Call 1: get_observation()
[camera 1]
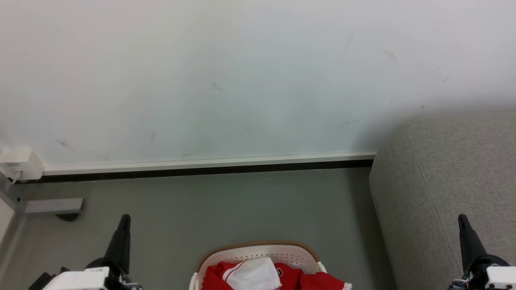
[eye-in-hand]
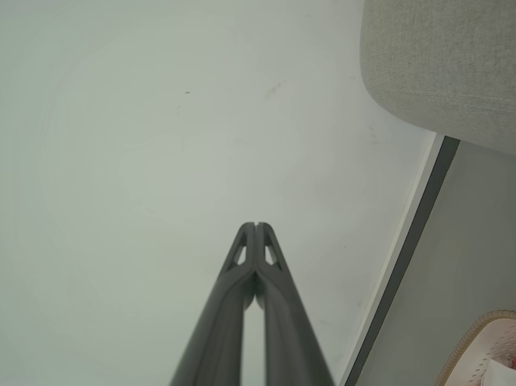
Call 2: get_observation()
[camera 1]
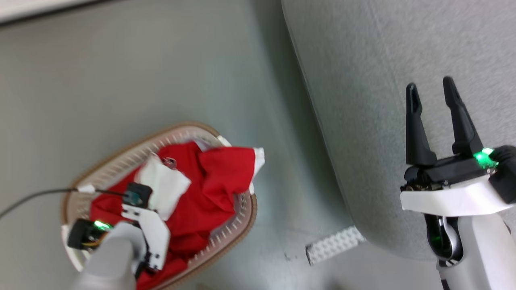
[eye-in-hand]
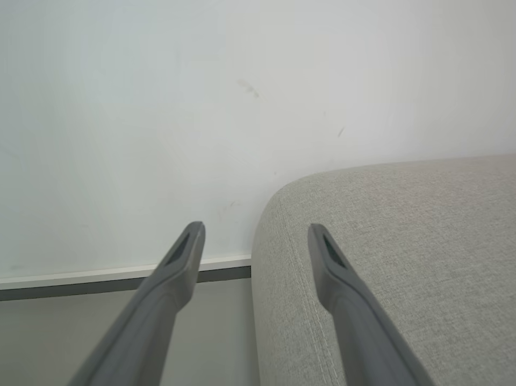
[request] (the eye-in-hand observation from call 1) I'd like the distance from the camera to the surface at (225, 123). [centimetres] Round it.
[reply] 54
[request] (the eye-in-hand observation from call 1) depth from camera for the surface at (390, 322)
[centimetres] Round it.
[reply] 76
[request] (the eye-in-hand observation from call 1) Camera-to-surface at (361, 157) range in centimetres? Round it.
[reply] 59
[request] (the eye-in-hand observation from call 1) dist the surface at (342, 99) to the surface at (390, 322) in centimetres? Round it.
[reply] 66
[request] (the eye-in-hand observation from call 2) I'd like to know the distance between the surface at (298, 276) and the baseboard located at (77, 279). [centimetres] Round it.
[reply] 59
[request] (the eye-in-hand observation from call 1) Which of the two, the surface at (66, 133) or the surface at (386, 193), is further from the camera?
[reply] surface at (386, 193)
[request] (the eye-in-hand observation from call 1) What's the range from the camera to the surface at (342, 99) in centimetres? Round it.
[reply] 54
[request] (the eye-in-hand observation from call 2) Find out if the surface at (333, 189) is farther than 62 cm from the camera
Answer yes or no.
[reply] no
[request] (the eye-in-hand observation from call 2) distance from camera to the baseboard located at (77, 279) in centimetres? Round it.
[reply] 58
